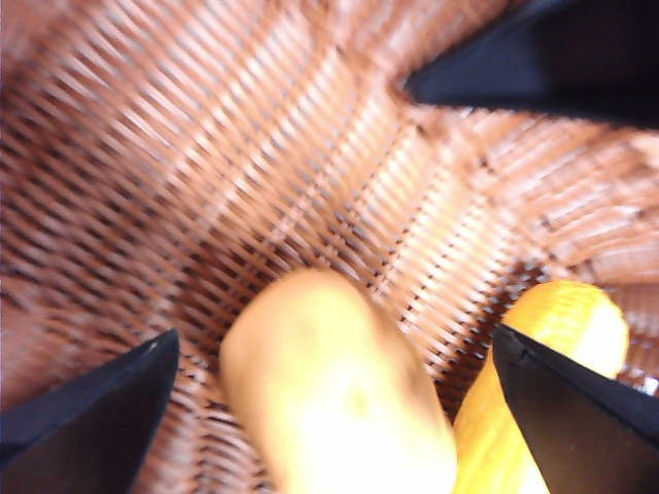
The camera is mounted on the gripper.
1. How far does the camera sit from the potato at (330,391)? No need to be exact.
Approximately 14 centimetres.
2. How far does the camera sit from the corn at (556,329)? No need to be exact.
Approximately 18 centimetres.
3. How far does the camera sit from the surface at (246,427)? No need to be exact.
Approximately 14 centimetres.
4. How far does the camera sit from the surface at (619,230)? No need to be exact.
Approximately 20 centimetres.
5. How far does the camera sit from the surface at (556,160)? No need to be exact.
Approximately 19 centimetres.
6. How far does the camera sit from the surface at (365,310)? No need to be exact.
Approximately 15 centimetres.
